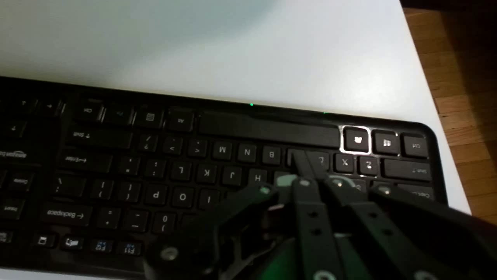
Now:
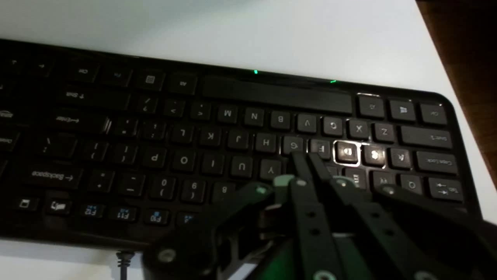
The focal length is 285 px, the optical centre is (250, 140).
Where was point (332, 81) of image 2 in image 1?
[322, 113]
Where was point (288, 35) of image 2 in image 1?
[281, 65]
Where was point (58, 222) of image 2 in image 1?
[72, 257]
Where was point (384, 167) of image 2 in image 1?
hidden
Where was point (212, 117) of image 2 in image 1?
[208, 154]
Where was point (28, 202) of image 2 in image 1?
[45, 239]
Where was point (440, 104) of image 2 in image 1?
[423, 136]
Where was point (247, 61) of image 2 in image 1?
[243, 93]
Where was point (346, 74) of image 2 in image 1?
[335, 104]
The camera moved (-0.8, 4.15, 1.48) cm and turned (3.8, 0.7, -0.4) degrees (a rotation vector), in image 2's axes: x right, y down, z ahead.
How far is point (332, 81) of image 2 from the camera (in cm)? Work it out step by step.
Same point in image 1: (322, 113)
Lens distortion: small
With the camera's turn undone = (322, 113) rotated by (-3.8, -0.7, 0.4) degrees = (318, 133)
Disparity in y = 133 - 81 = 52 px
Pixels from centre = 133 - 140 = -7 px
Depth = (focal length * move down - pixels from centre * move ahead) / disparity = (285 * 4.15 - (-7) * 1.48) / 52 = (1182.75 - (-10.36)) / 52 = 1193.11 / 52 = 22.9 cm
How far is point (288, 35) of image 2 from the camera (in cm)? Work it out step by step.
Same point in image 1: (281, 65)
Lens distortion: small
With the camera's turn undone = (281, 65) rotated by (-3.8, -0.7, 0.4) degrees = (277, 85)
Disparity in y = 85 - 35 = 50 px
Pixels from centre = 85 - 140 = -55 px
Depth = (focal length * move down - pixels from centre * move ahead) / disparity = (285 * 4.15 - (-55) * 1.48) / 50 = (1182.75 - (-81.4)) / 50 = 1264.15 / 50 = 25.3 cm
